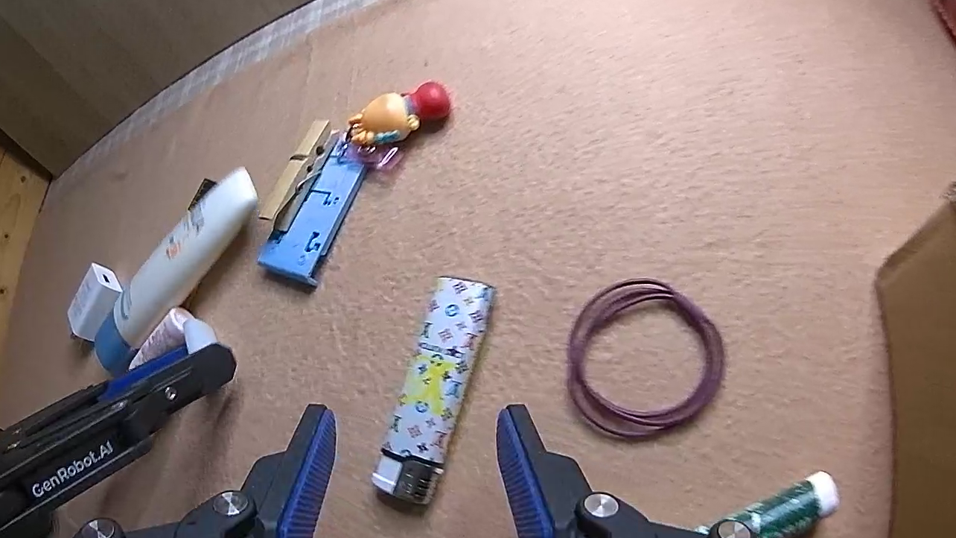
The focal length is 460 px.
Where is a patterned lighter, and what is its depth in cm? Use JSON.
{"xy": [413, 451], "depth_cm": 15.3}
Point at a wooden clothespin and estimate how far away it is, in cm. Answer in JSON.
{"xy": [290, 192], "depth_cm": 21.1}
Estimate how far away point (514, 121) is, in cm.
19.0
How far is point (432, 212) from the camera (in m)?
0.19
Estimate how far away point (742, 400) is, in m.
0.12
